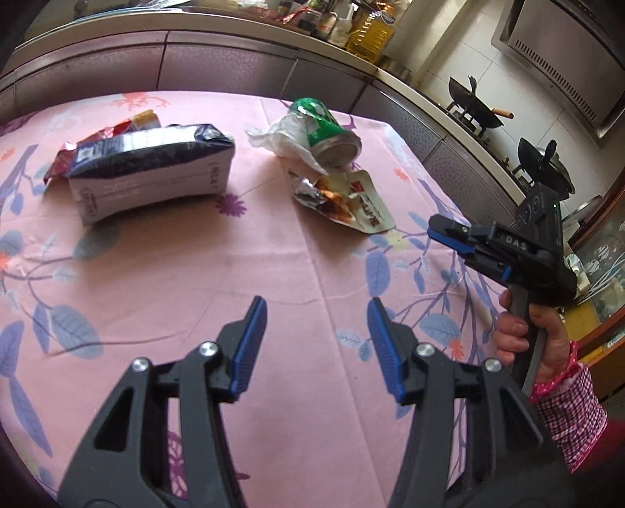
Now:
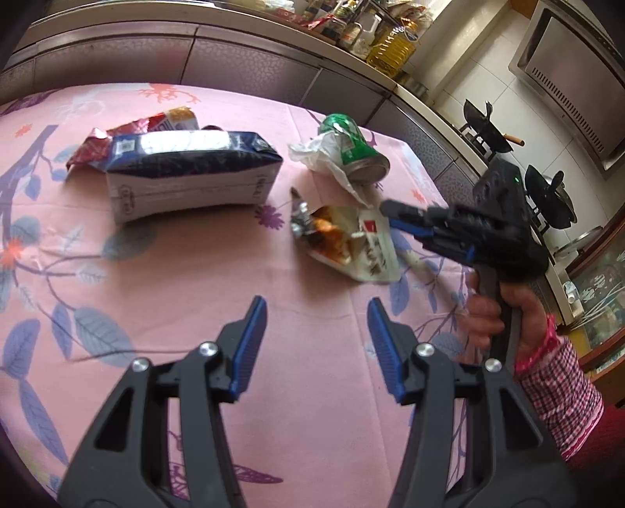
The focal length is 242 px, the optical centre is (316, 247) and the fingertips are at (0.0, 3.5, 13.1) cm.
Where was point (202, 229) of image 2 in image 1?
[163, 223]
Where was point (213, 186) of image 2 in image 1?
[167, 179]
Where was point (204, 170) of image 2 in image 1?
[155, 165]
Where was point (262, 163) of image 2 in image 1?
[212, 151]
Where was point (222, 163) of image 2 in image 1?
[172, 156]
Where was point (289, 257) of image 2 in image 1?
[250, 243]
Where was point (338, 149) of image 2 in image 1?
[304, 132]
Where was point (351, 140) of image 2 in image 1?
[315, 121]
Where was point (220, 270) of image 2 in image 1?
[179, 260]
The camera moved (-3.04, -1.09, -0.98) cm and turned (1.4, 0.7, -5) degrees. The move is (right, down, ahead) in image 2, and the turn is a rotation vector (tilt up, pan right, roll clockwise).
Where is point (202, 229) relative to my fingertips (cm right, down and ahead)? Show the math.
Same point in image 1: (163, 223)
Lens distortion: too large to triangulate
Depth: about 16.0 cm
Right of the camera: about -8.2 cm
Down from the camera: about -1.3 cm
Offset = (right, down, depth) - fingertips = (-8.2, -1.3, 16.0) - (0.0, 3.5, 13.1) = (-8.2, -4.8, 2.9) cm
Between the fingers? no
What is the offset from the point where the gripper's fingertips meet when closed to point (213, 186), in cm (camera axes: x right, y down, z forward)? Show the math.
Same point in image 1: (167, 179)
Lens distortion: too large to triangulate
Depth: about 14.6 cm
Right of the camera: about -6.8 cm
Down from the camera: about -4.1 cm
Offset = (right, down, depth) - fingertips = (-6.8, -4.1, 14.6) - (0.0, 3.5, 13.1) = (-6.8, -7.6, 1.5) cm
Between the fingers? no
